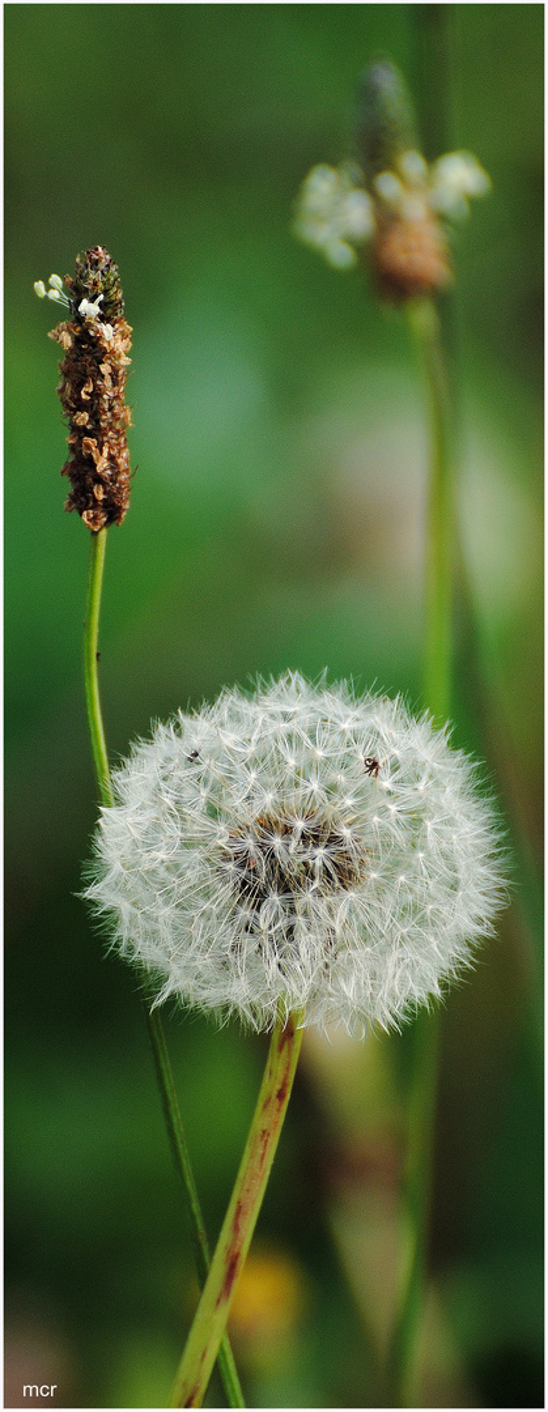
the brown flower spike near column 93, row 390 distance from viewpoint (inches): 4.9
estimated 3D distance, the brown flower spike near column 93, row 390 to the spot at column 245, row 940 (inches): 2.4
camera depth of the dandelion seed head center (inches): 5.3
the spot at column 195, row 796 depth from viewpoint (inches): 5.7
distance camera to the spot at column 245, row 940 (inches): 5.3
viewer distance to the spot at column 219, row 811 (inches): 5.6
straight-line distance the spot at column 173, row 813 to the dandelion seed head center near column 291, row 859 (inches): 0.7
